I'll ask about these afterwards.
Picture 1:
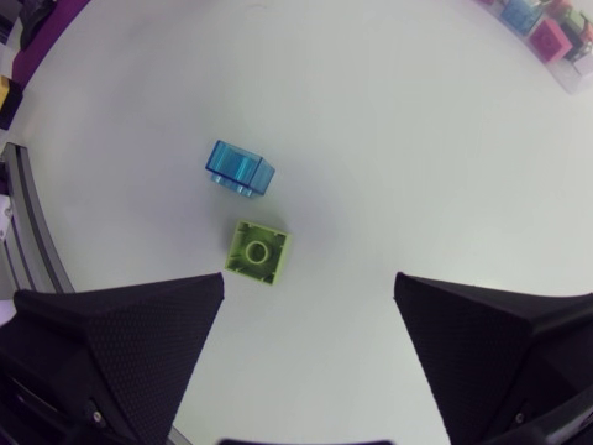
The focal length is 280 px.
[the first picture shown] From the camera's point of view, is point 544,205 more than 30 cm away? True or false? False.
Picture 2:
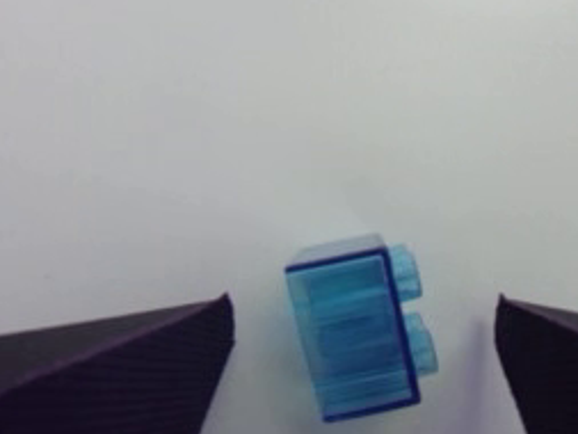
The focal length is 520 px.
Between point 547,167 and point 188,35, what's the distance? 9.6 cm.
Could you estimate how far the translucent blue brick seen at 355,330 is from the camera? 9.9 cm.
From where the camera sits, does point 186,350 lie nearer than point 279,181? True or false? True.
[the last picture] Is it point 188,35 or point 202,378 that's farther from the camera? Point 188,35.
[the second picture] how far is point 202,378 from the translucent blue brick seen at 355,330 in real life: 3.2 cm.
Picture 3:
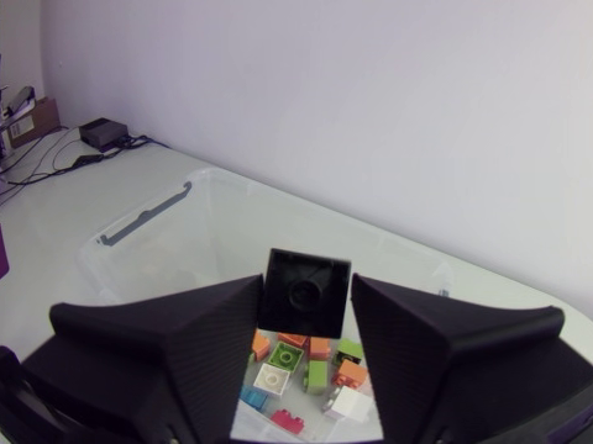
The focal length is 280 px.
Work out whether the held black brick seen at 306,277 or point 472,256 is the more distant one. Point 472,256.
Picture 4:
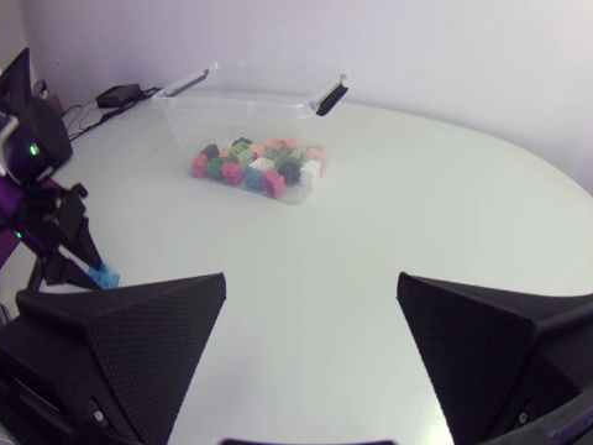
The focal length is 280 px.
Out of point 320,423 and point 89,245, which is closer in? Point 320,423.
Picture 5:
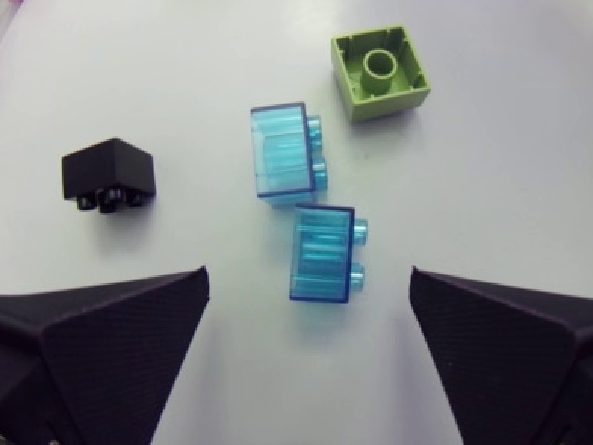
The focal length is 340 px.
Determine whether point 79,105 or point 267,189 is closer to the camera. Point 267,189.
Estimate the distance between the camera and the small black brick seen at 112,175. 11.7 cm.
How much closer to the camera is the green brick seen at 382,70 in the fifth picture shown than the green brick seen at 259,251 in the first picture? 4.0 cm.
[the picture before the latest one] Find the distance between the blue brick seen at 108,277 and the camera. 29.5 cm.
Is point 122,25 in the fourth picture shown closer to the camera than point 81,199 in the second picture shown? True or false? False.
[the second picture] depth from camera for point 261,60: 12.2 cm.
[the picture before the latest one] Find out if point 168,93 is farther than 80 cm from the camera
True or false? False.
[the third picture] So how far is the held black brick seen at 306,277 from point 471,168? 40.2 cm.
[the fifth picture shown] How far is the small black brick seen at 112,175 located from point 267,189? 6.1 cm.
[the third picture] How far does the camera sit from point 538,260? 38.7 cm.
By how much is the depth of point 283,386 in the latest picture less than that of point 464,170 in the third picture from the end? 26.0 cm.
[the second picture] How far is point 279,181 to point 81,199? 5.4 cm.
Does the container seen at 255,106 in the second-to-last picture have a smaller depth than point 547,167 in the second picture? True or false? False.
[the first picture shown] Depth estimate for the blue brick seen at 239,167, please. 15.5 cm.
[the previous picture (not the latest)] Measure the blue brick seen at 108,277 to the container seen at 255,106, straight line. 28.1 cm.
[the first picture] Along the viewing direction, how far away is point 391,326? 16.5 cm.
